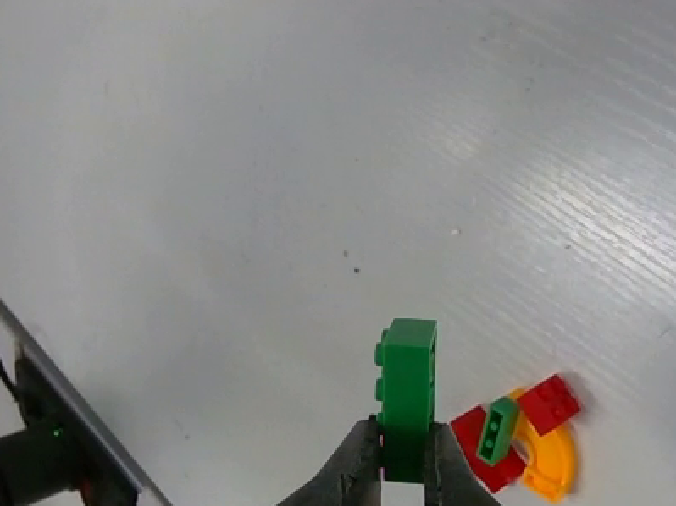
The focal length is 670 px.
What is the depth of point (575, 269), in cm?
22.1
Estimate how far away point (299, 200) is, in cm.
30.1
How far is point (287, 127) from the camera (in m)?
0.292
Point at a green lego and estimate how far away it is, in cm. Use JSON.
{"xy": [410, 385], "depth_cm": 13.2}
